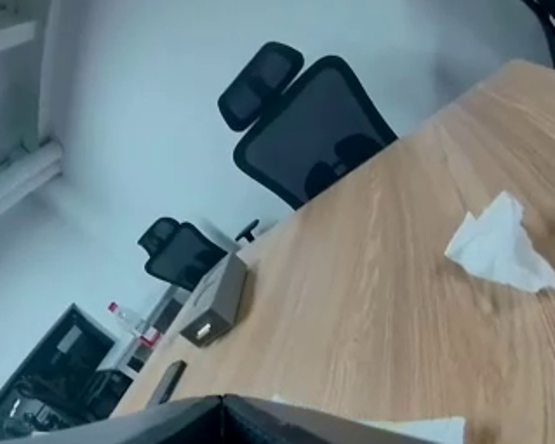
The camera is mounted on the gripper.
Q1. Depth check: which is nearer the camera, the surface at (305, 117) or the surface at (395, 269)?
A1. surface at (395, 269)

Q2. I need to know which of the surface at (324, 37) and the surface at (449, 378) is farther from the camera.
A2. surface at (324, 37)

Q3. Is the surface at (315, 67) nearer the camera than the surface at (110, 227) is?
A3. Yes.

Q4. Could you estimate how far the surface at (33, 241) is from the camera in centimetres? Leave out the unit.
A4. 211.3

